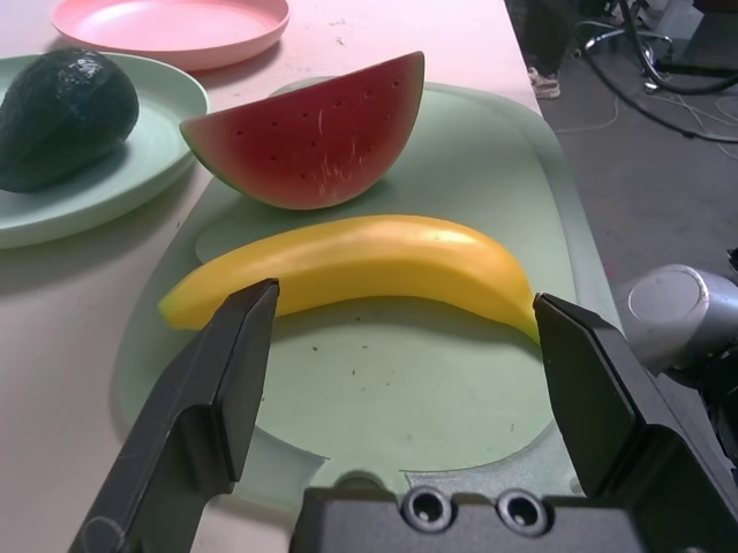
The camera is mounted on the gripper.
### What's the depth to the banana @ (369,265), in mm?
Roughly 191 mm from the viewpoint.

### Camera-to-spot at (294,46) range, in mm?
It's roughly 416 mm from the lens.

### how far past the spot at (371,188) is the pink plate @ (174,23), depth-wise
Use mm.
The gap is 156 mm.

